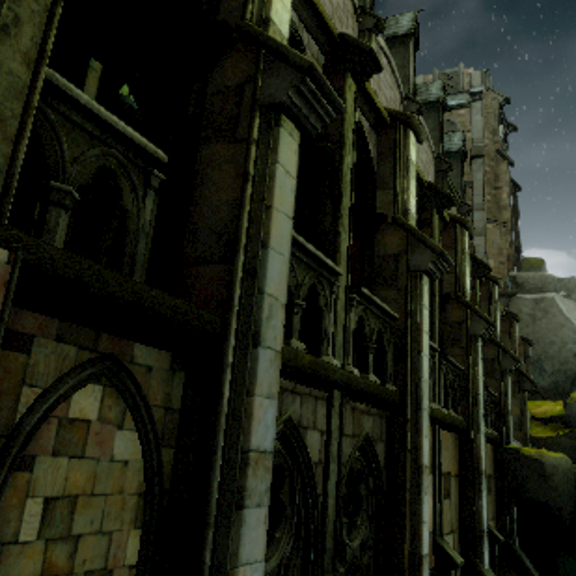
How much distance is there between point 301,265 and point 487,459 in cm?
1473

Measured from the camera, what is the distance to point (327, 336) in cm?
819

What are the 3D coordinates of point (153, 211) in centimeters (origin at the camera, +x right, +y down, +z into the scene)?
(-234, -135, 1003)

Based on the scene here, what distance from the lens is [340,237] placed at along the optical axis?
8736 mm

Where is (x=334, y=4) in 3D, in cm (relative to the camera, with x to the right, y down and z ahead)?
(146, -913, 1841)

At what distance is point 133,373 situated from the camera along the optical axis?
4619mm

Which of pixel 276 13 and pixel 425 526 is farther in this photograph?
pixel 425 526

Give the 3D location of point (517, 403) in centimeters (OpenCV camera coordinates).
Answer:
(942, 461, 2691)

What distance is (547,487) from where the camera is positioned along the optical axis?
20.7m

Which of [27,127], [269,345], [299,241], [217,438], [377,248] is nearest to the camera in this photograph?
[27,127]

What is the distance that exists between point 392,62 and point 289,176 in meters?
20.2

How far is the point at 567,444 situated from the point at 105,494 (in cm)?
2650

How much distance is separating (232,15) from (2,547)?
5.53 m

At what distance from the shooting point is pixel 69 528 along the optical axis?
412 centimetres

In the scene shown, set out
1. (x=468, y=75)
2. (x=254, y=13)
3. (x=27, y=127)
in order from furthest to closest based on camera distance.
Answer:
(x=468, y=75), (x=254, y=13), (x=27, y=127)

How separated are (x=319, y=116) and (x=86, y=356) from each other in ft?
11.9

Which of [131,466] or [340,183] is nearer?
[131,466]

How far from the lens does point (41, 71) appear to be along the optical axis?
368 centimetres

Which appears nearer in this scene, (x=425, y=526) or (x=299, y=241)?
(x=299, y=241)

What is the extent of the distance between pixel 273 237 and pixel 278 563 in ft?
12.3

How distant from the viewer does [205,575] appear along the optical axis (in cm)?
492

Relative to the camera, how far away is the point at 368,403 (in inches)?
382

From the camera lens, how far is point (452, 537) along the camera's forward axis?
1466 centimetres
